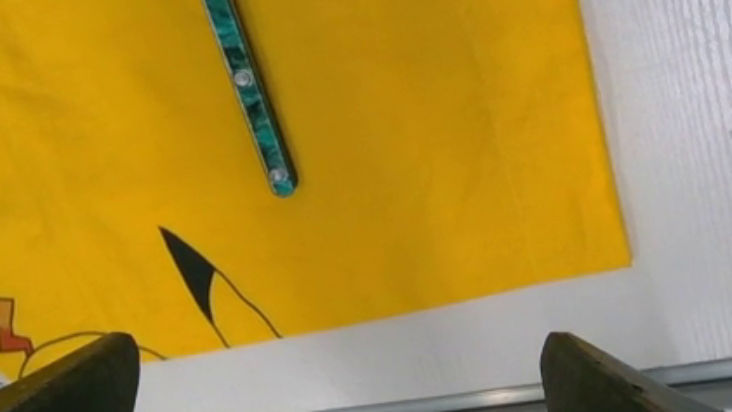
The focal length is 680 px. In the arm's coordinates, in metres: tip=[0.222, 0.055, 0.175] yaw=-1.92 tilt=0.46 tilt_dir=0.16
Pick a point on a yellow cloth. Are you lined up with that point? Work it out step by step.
Yellow cloth: pixel (19, 112)
Spot straight below the gripper: (432, 126)
Error right in the picture: about -0.203 m
Error up in the picture: about -0.008 m (measured in the arm's xy plane; from this camera angle, the point appears above the landing spot)
Picture right, in the arm's axes = (cos(yaw), sin(yaw)) = (cos(-1.92), sin(-1.92)) = (-0.342, -0.940)
Picture up, in the arm's axes = (-sin(yaw), cos(yaw)) = (0.940, -0.342)
Move = error right * picture right + error up * picture up = -0.203 * (-0.342, -0.940) + (-0.008) * (0.940, -0.342) = (0.062, 0.194) m
Goal = tip + move = (0.222, 0.055) + (0.062, 0.194) = (0.284, 0.249) m
Length of the move = sqrt(0.062^2 + 0.194^2) = 0.204 m
Lined up (within 0.02 m)? 0.204 >= 0.02, so no
